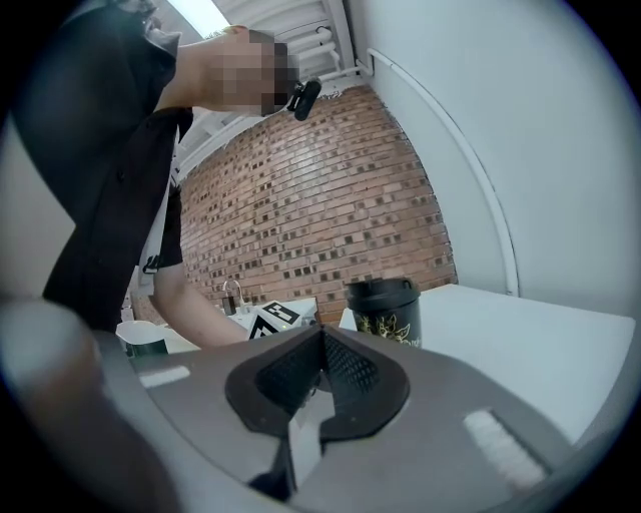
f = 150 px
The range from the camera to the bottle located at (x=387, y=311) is 13.4cm.
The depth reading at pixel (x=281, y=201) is 98.4cm.
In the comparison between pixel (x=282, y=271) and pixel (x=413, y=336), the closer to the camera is pixel (x=413, y=336).
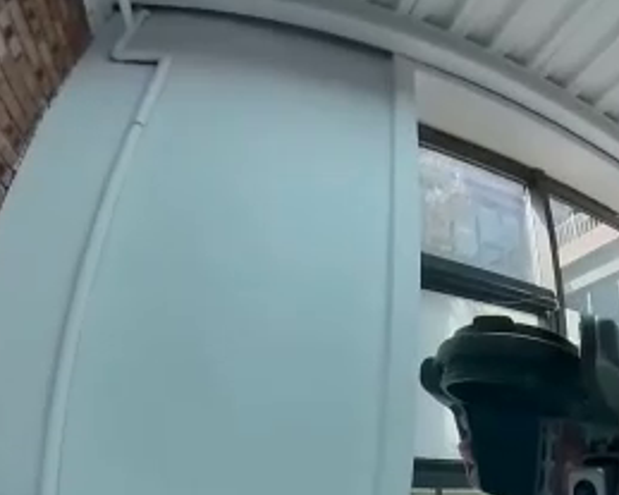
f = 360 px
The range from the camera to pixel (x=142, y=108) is 123.6cm.
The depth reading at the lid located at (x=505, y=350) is 15.9cm.
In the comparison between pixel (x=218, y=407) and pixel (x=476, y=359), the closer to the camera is pixel (x=476, y=359).
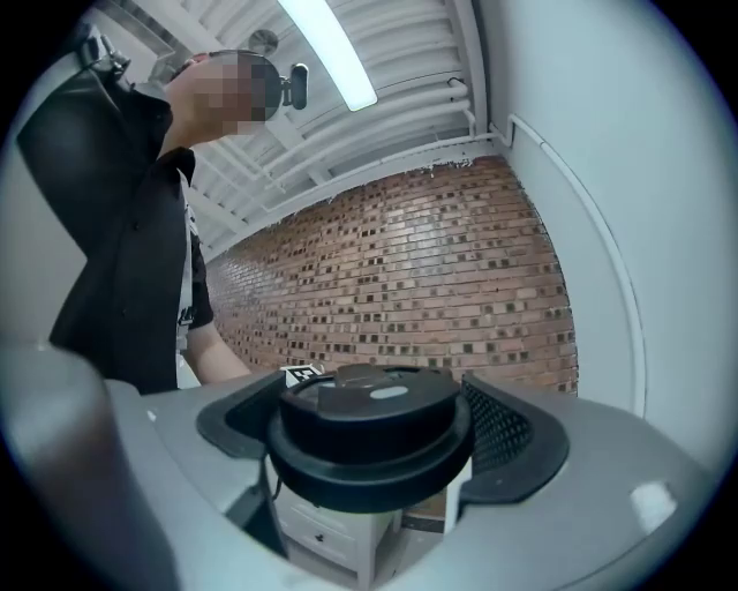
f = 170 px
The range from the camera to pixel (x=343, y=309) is 109.0cm.
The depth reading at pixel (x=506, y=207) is 85.9cm.
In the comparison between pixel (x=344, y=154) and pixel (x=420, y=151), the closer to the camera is pixel (x=420, y=151).
